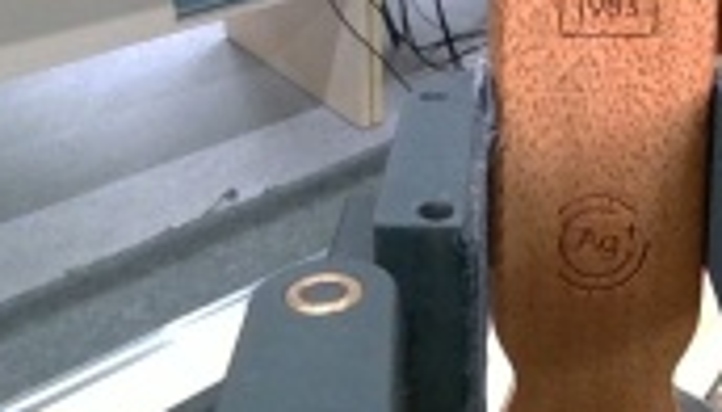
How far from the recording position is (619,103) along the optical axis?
95 millimetres

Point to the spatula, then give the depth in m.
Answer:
(602, 73), 0.094 m

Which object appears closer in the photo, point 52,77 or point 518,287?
point 518,287

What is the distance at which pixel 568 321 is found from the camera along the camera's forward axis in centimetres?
10.2

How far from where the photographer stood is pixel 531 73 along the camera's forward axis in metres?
0.095

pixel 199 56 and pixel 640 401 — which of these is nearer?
pixel 640 401

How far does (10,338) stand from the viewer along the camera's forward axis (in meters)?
1.451

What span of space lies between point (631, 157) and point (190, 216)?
5.205 feet

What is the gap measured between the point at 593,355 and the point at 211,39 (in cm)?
215.7

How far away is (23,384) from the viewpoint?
1.377 meters

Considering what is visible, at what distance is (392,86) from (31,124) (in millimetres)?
714

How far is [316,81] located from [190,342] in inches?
55.69

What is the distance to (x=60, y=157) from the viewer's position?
1.818 metres

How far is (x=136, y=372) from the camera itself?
1.794 ft

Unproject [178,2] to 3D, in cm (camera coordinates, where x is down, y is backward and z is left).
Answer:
(-33.2, -150.9, 29.0)

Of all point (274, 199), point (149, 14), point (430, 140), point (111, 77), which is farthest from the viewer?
point (111, 77)

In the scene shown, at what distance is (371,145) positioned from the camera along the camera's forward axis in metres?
1.816

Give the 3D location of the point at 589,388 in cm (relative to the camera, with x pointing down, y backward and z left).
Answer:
(2.1, -10.3, -2.6)
